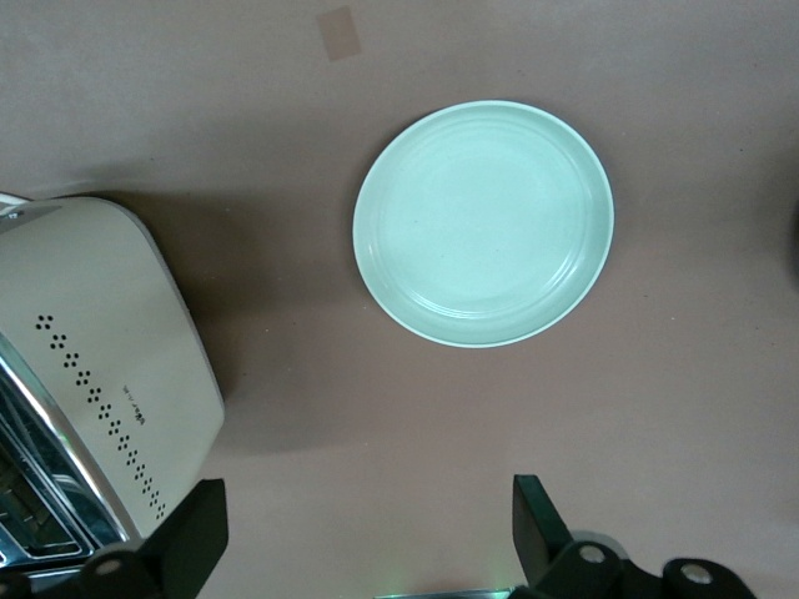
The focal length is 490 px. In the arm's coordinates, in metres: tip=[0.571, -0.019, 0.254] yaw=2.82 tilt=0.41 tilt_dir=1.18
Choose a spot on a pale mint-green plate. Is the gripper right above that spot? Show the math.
Pale mint-green plate: at (483, 224)
Where the gripper would land: (397, 232)
Error right in the image ≈ 0.069 m
Error up in the image ≈ 0.005 m
Image right, in the arm's axes = (cos(yaw), sin(yaw)) = (cos(2.82), sin(2.82)) = (-0.949, 0.316)
Image up, in the arm's axes = (-sin(yaw), cos(yaw)) = (-0.316, -0.949)
Move = error right × image right + error up × image up = 0.069 × (-0.949, 0.316) + 0.005 × (-0.316, -0.949) = (-0.067, 0.017) m
Target = tip + move = (0.571, -0.019) + (-0.067, 0.017) = (0.504, -0.002) m
Distance to move = √((-0.067)² + 0.017²) = 0.069 m
Lined up (within 0.02 m)? 0.069 ≥ 0.02, so no
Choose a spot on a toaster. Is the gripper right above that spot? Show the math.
Toaster: at (112, 402)
Where the gripper would land: (397, 232)
Error right in the image ≈ -0.179 m
Error up in the image ≈ -0.063 m
Image right, in the arm's axes = (cos(yaw), sin(yaw)) = (cos(2.82), sin(2.82)) = (-0.949, 0.316)
Image up, in the arm's axes = (-sin(yaw), cos(yaw)) = (-0.316, -0.949)
Move = error right × image right + error up × image up = -0.179 × (-0.949, 0.316) + (-0.063) × (-0.316, -0.949) = (0.190, 0.003) m
Target = tip + move = (0.571, -0.019) + (0.190, 0.003) = (0.761, -0.016) m
Distance to move = √(0.190² + 0.003²) = 0.190 m
Lined up (within 0.02 m)? 0.190 ≥ 0.02, so no
